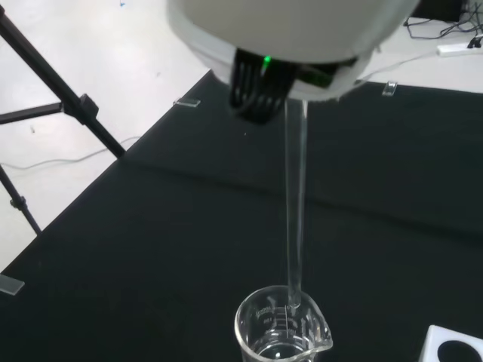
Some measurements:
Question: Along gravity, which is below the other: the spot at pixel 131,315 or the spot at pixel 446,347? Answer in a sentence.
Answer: The one that's lower is the spot at pixel 131,315.

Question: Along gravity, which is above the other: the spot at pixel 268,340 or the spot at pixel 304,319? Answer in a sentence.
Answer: The one that's higher is the spot at pixel 304,319.

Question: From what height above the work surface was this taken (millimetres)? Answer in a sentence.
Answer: The lens's height over the work surface is 400 mm.

